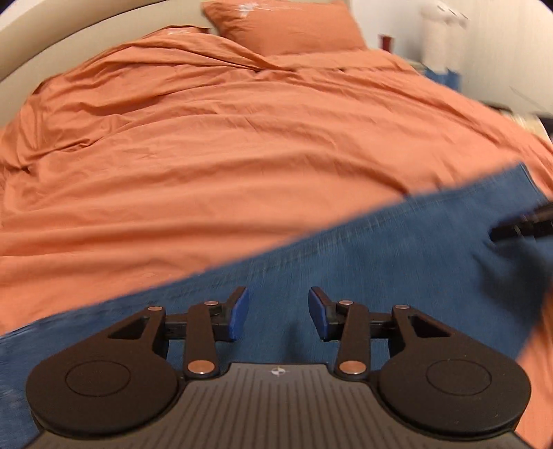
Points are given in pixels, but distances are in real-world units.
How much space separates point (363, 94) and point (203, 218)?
1.533 feet

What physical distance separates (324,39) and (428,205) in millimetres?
853

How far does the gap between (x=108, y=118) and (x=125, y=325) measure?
631 millimetres

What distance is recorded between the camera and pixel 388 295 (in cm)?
21.5

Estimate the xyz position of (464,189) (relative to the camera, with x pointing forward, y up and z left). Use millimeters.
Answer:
(301, 59, -277)

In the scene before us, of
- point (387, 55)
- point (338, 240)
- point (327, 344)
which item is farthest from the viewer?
point (387, 55)

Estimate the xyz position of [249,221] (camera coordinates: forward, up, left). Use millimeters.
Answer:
(272, 9, 28)

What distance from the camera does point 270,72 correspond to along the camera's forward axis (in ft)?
1.921

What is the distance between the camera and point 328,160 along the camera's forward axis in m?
0.326

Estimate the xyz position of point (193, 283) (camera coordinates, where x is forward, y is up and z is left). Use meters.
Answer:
(0.228, -0.051, 0.078)

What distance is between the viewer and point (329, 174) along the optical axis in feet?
1.059

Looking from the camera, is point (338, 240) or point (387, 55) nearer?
point (338, 240)

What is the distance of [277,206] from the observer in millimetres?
288

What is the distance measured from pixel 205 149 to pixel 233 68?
0.400 meters

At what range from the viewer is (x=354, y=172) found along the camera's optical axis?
0.319m

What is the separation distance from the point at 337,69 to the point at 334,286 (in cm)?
73.8

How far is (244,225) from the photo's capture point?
270 millimetres

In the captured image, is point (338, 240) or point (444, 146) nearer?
point (338, 240)

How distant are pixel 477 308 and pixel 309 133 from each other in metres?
0.337

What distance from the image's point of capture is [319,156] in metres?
0.330

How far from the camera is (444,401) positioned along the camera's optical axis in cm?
3.9

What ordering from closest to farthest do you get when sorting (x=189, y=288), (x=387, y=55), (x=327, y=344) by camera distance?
(x=327, y=344)
(x=189, y=288)
(x=387, y=55)

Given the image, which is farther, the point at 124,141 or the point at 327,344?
the point at 124,141
